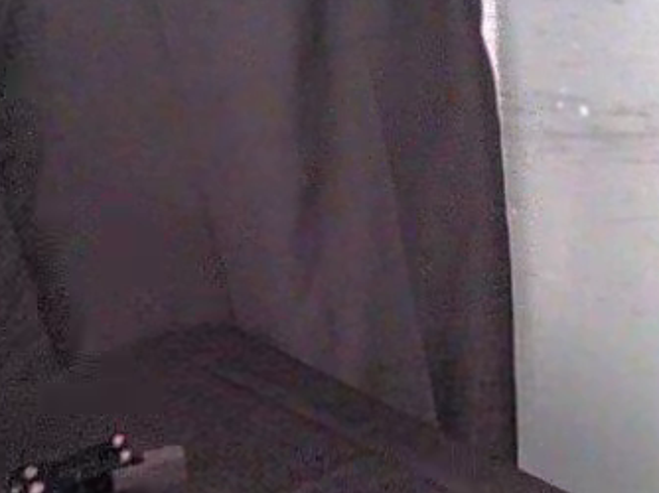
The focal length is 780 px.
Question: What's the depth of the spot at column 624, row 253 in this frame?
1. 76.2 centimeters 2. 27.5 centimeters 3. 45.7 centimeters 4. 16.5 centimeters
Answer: 1

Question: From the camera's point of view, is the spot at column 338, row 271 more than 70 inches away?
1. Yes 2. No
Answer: 2

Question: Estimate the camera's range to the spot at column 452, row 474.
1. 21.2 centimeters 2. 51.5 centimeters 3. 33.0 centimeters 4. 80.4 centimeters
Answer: 2

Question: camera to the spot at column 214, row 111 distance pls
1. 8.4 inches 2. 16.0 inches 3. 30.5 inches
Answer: 3

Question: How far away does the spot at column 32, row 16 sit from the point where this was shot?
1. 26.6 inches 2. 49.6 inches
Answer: 1

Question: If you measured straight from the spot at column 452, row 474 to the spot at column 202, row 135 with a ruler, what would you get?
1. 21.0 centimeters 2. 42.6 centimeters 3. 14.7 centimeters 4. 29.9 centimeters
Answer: 2

